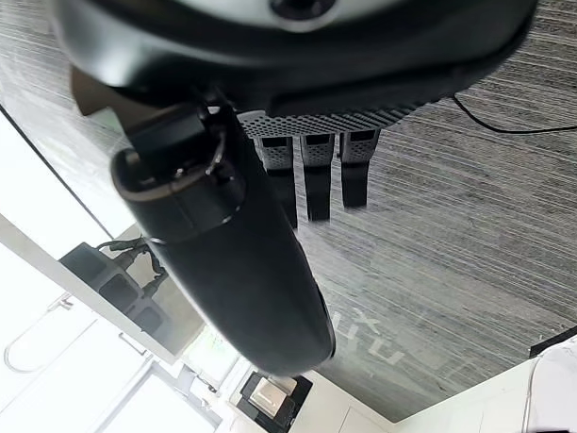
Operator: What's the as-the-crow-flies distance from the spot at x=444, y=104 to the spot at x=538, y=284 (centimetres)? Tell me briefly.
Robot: About 63.2 centimeters.
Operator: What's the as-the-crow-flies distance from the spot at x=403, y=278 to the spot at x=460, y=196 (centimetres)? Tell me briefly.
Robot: About 53.6 centimeters.
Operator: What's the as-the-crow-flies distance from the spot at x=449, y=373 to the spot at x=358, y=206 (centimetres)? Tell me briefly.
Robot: About 185.0 centimeters.
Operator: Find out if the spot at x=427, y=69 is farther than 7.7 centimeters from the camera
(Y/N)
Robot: N
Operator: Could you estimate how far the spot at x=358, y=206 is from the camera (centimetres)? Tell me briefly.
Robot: Close to 17.3 centimeters.
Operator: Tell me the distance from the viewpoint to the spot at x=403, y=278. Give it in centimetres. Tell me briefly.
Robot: About 124.1 centimeters.
